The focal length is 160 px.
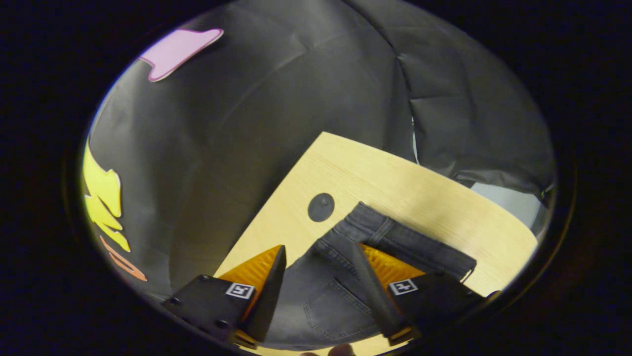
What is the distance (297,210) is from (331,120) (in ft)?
0.850

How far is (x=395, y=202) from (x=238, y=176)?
0.312 m

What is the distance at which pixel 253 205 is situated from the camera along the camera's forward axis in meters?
0.382

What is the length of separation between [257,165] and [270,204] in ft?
0.359

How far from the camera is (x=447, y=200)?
15.0 cm

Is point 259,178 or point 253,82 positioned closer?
point 253,82

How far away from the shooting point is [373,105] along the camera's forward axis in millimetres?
374

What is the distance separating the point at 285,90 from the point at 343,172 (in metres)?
0.233

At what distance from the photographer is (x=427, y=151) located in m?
0.625

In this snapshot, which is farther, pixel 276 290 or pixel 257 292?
pixel 276 290

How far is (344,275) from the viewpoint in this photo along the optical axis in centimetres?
17.0

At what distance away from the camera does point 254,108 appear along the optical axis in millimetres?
267

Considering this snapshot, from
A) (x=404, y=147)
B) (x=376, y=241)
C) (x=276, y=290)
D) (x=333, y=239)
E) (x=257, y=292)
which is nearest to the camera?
(x=257, y=292)

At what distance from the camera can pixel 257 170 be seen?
0.345 metres

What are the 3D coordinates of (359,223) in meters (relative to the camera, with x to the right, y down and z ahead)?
(0.057, 0.062, 0.199)

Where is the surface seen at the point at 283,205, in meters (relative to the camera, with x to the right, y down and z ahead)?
(-0.071, 0.059, 0.332)

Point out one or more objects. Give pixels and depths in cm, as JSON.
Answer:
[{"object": "jeans", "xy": [345, 257], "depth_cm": 18.4}]

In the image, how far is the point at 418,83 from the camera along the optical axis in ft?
1.191
